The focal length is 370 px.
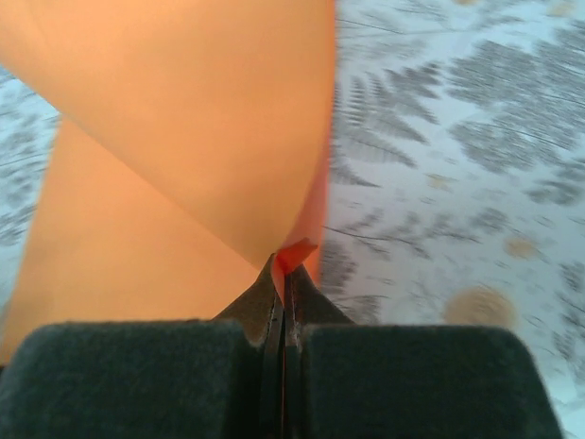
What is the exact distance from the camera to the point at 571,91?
9.94 inches

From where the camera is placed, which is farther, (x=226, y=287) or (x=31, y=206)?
(x=31, y=206)

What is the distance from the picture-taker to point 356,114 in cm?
28.9

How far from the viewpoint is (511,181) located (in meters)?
0.247

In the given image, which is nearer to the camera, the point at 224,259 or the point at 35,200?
the point at 224,259

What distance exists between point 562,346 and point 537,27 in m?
0.223

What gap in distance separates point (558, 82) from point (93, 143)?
1.274ft

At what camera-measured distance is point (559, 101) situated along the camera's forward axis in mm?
253

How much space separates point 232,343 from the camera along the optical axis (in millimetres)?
39

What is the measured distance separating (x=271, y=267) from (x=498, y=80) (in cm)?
24.1

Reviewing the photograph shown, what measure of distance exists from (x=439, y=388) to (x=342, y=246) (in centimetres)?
23.5

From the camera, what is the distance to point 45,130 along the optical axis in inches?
14.73

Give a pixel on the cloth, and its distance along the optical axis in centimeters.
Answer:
(459, 134), 26.4 centimeters

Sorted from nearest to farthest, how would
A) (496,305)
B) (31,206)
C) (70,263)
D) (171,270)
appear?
(496,305) → (171,270) → (70,263) → (31,206)

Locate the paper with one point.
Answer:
[194, 115]

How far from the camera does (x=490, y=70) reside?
27.1 cm

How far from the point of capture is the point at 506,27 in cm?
27.7

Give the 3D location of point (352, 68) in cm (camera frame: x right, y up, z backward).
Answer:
(4.8, 12.3, -30.1)

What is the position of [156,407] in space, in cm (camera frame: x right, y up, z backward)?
(-1.1, -1.5, -3.0)
